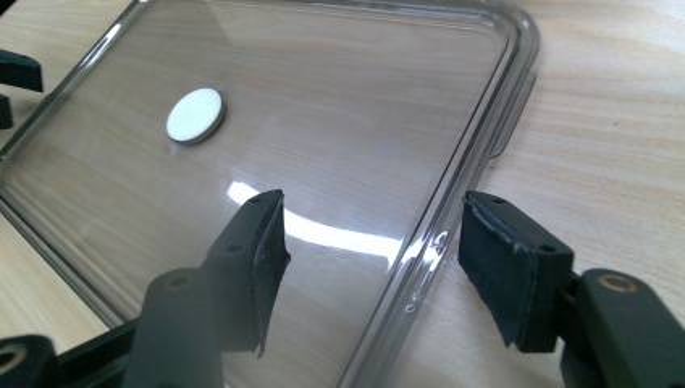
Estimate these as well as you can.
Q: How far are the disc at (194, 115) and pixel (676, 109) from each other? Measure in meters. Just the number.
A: 0.213
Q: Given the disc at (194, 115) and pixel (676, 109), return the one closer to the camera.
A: pixel (676, 109)
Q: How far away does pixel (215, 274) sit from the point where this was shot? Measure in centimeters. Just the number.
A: 6.8
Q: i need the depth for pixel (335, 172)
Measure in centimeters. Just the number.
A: 15.3
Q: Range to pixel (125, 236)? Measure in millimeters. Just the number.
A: 180
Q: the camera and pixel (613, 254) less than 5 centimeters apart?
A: No
